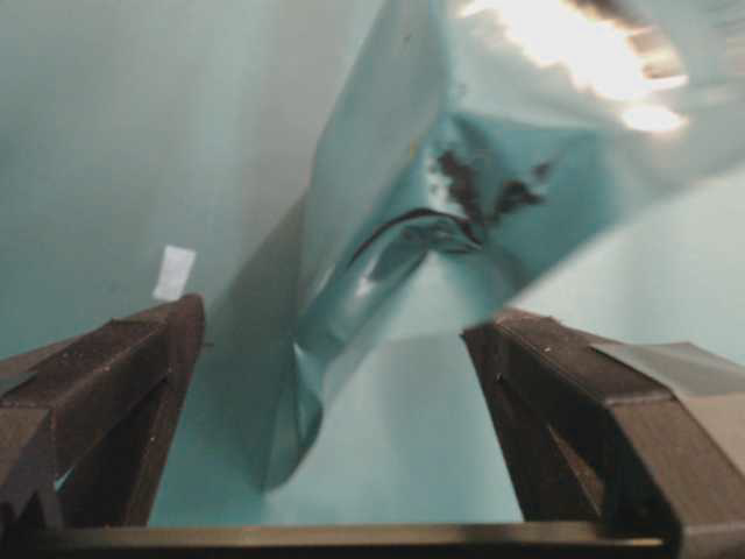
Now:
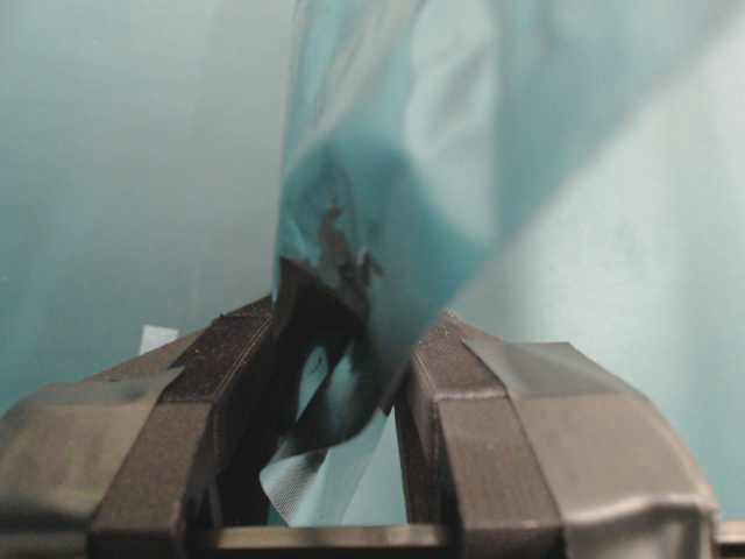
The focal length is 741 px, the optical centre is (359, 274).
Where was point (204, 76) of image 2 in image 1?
[254, 70]
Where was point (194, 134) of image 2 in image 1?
[244, 117]
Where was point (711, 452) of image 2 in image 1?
hidden
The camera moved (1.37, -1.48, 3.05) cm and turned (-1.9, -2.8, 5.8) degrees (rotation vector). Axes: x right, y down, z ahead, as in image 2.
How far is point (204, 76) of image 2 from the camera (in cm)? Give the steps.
Match in image 1: (254, 70)
Lens distortion: small
With the camera's turn undone = (254, 70) rotated by (1.9, 2.8, -5.8) degrees = (269, 55)
Disparity in x = 269 - 204 = 65 px
Pixels from centre = 269 - 359 = -90 px
Depth = (focal length * move right - pixels from centre * move ahead) / disparity = (741 * 1.37 - (-90) * 3.05) / 65 = (1015.17 - (-274.5)) / 65 = 1289.67 / 65 = 19.8 cm
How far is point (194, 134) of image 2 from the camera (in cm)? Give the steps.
Match in image 1: (244, 117)
Lens distortion: small
With the camera's turn undone = (244, 117) rotated by (1.9, 2.8, -5.8) degrees = (264, 103)
Disparity in x = 264 - 194 = 70 px
Pixels from centre = 264 - 359 = -95 px
Depth = (focal length * move right - pixels from centre * move ahead) / disparity = (741 * 1.37 - (-95) * 3.05) / 70 = (1015.17 - (-289.75)) / 70 = 1304.92 / 70 = 18.6 cm
